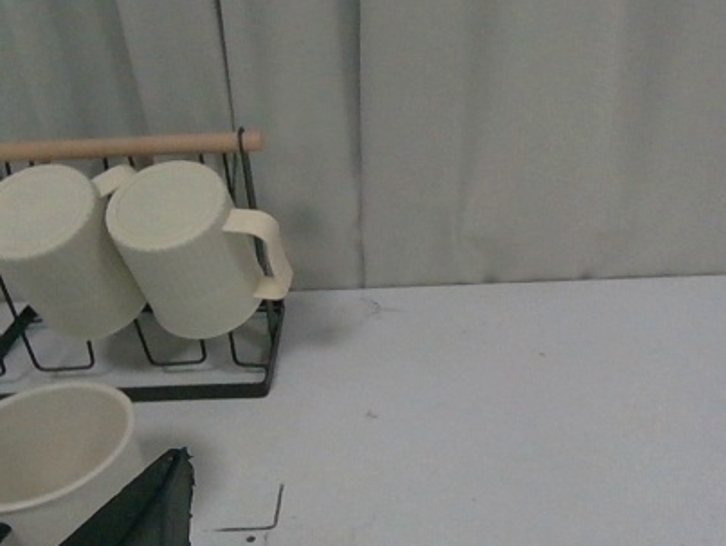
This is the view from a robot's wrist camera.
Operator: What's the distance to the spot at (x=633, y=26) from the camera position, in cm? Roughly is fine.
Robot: 51cm
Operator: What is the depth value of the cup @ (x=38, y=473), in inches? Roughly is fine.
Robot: 16in
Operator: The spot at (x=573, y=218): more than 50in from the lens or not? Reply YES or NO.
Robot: NO
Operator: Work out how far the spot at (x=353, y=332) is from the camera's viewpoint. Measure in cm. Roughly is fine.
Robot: 60cm
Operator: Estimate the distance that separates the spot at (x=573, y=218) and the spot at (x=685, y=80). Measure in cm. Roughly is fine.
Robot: 14cm
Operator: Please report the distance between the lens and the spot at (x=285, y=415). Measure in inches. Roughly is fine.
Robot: 20in
